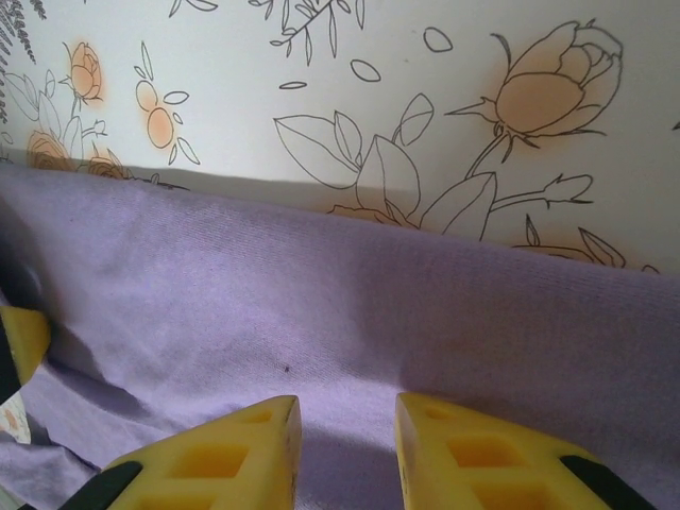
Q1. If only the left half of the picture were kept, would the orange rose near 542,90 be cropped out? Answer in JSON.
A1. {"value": "yes"}

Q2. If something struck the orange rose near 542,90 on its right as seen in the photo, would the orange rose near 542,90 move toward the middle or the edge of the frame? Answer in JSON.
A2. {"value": "the middle"}

